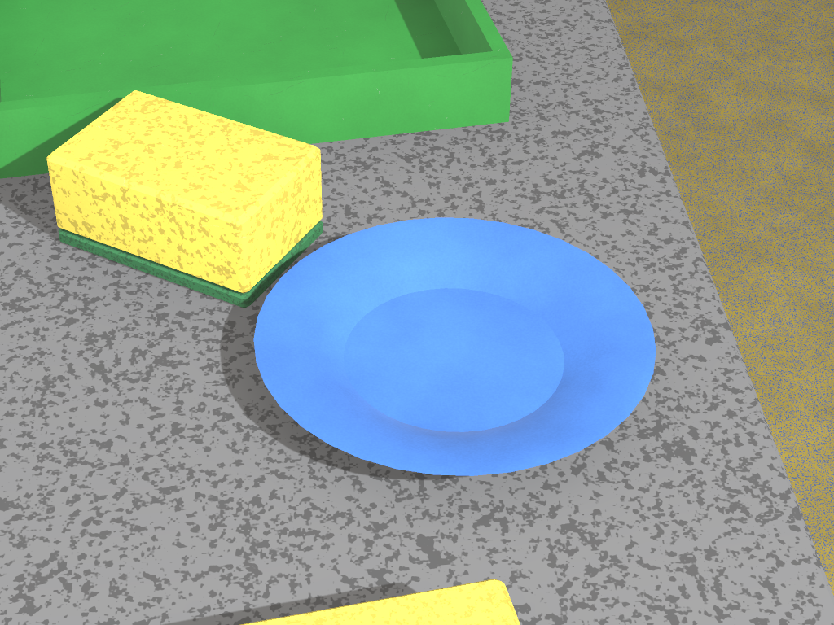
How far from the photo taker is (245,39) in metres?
0.72

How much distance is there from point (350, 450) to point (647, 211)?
0.19m

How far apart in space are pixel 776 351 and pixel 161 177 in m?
1.39

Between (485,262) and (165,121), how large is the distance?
13.5 centimetres

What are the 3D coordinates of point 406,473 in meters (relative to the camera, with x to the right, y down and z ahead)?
(-0.004, 0.053, 0.508)

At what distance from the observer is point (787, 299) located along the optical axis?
1.94 meters

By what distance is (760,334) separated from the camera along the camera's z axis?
187.9 centimetres

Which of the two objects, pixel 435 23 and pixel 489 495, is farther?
pixel 435 23

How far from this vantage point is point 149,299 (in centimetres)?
57.6

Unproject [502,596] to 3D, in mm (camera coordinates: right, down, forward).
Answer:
(24, 79, 427)

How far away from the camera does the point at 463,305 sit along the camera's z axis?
0.57 metres

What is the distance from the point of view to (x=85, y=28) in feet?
2.40

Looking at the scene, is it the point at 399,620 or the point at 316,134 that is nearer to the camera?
the point at 399,620

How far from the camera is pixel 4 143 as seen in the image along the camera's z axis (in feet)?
2.06

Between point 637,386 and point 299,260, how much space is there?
0.487ft

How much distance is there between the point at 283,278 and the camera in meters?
0.56

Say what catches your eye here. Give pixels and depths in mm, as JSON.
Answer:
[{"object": "plate", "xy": [454, 347], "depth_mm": 552}]

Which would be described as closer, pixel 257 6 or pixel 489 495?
pixel 489 495
